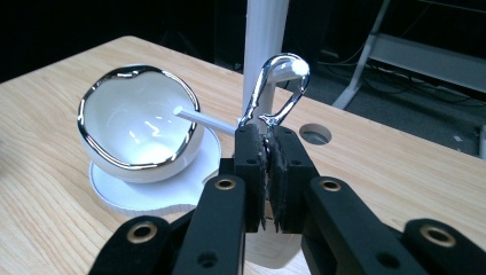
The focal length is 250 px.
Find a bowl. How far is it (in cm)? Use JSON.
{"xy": [140, 142], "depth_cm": 31.9}
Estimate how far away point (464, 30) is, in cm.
127.5
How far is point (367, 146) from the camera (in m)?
0.371
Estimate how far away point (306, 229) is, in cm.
7.9
